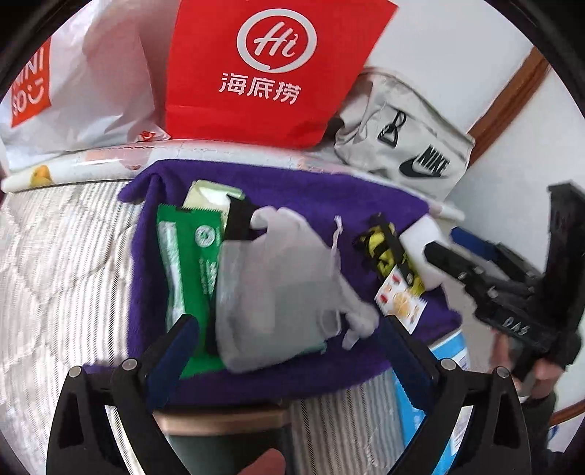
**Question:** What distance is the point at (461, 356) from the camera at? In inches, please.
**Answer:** roughly 6.7 inches

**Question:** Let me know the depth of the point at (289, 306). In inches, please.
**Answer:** roughly 6.9 inches

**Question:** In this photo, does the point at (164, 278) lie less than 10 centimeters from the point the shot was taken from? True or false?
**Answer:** false

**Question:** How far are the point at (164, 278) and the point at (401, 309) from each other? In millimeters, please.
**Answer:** roughly 217 millimeters

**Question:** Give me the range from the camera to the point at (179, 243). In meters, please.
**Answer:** roughly 0.148 meters

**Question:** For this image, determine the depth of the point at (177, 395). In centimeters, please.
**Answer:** roughly 10.2 centimeters

